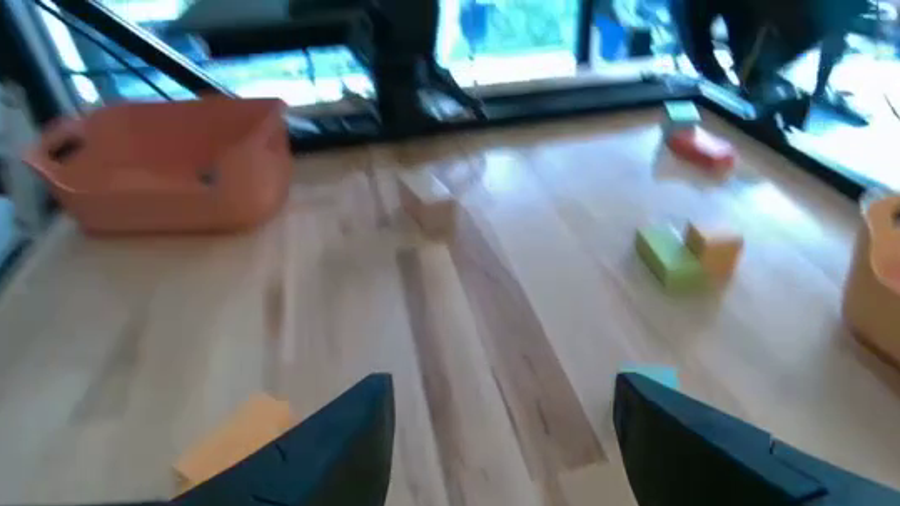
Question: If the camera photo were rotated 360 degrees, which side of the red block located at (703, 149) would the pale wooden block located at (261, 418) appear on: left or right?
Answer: Left

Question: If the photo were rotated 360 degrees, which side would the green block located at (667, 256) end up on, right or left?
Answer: Right

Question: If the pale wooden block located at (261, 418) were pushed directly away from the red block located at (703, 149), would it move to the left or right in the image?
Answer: Left

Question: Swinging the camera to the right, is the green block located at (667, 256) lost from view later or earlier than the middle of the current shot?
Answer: Later

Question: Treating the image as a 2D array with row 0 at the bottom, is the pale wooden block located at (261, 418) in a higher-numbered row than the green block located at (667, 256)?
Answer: No

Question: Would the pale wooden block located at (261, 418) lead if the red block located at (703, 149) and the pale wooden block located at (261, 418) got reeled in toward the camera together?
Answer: Yes

